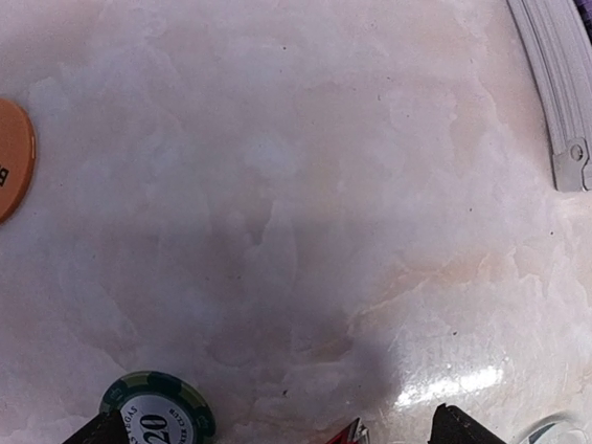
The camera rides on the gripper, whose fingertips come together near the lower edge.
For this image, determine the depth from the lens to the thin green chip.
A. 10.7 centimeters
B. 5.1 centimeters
A
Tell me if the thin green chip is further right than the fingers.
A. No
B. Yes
A
